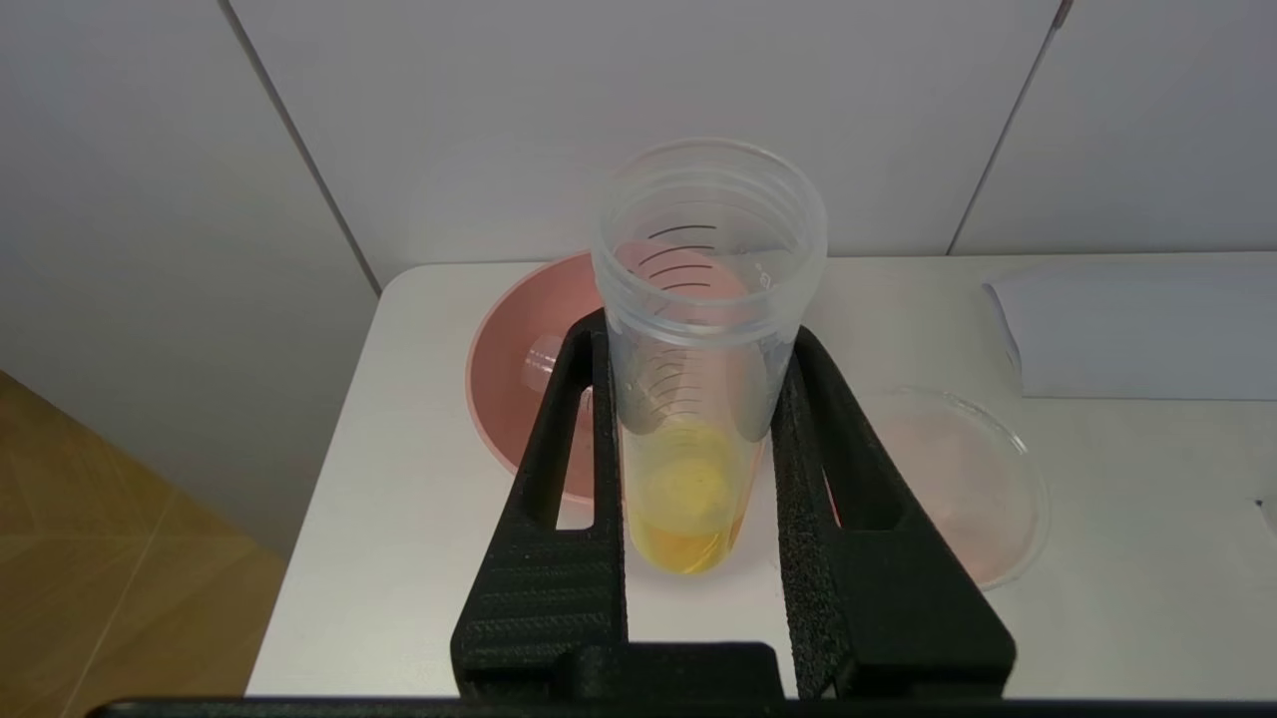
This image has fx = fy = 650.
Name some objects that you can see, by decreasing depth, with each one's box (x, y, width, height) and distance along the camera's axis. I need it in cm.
- white paper sheet: [985, 254, 292, 146], 37.9 cm
- pink bowl: [466, 252, 136, 252], 34.9 cm
- clear petri dish: [860, 386, 190, 204], 31.9 cm

